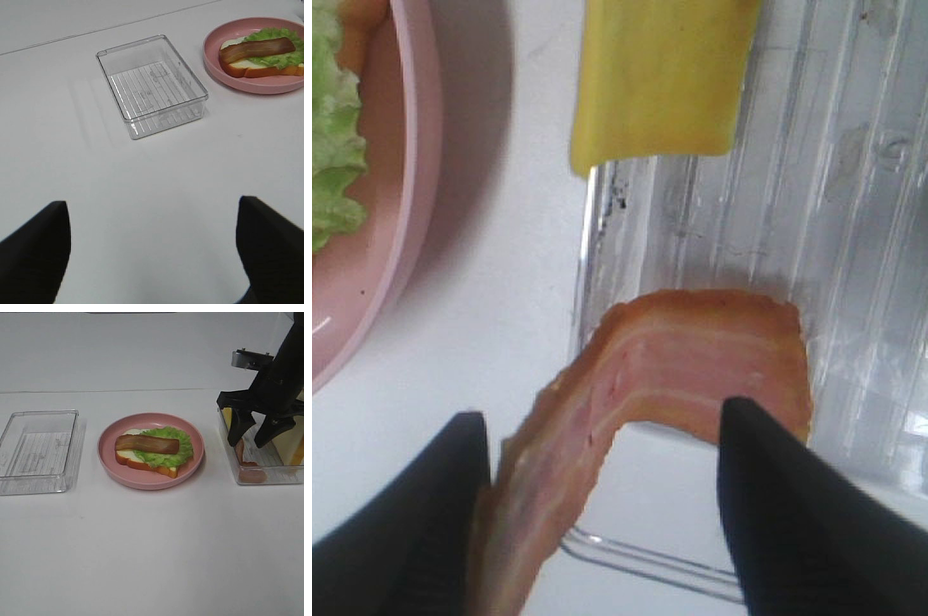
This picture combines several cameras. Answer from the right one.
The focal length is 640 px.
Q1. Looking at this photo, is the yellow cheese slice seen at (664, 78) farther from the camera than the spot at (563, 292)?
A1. no

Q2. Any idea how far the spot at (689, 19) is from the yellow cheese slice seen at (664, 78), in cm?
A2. 1.5 centimetres

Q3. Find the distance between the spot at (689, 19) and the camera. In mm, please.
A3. 141 millimetres

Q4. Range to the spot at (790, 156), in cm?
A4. 17.7 centimetres

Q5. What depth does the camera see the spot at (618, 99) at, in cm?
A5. 12.1 centimetres

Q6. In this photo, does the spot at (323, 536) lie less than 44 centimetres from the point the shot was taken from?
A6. yes

